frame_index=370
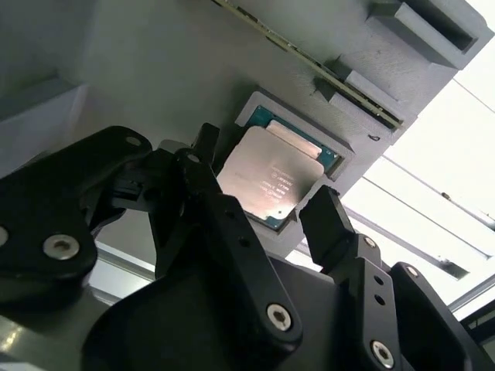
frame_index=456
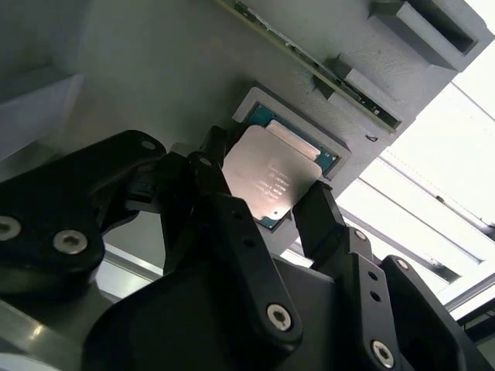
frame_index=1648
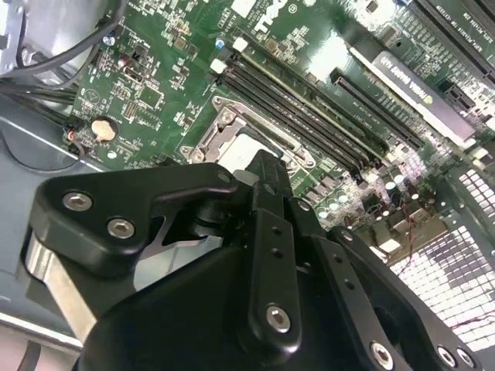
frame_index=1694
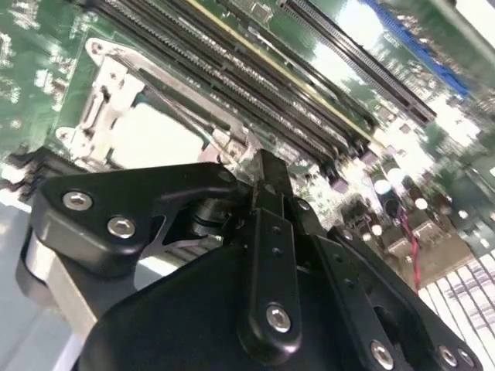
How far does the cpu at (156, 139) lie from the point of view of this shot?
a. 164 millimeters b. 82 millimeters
a. 164 millimeters

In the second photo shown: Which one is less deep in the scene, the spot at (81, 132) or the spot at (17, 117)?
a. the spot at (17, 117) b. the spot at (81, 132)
a. the spot at (17, 117)

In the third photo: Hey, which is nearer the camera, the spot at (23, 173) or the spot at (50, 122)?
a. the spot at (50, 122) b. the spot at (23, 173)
b. the spot at (23, 173)

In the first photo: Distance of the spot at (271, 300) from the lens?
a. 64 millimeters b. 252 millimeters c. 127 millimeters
a. 64 millimeters

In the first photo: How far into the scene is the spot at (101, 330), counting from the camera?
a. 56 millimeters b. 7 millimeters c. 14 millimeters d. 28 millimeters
a. 56 millimeters

